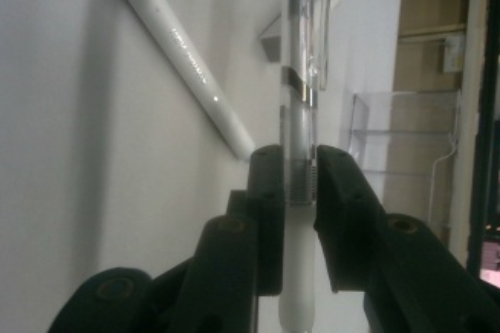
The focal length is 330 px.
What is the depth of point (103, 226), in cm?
13.0
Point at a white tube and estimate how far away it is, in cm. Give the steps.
Location: (198, 77)
Endpoints: (173, 65), (195, 49)
Apparent size = √((195 − 173)² + (65 − 49)²) = 27 px
Physical size ≈ 1.2 cm
Distance = focal length × physical size / apparent size = 330 × 1.2 / 27 = 14.7 cm
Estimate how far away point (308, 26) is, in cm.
8.8
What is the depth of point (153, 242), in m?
0.15
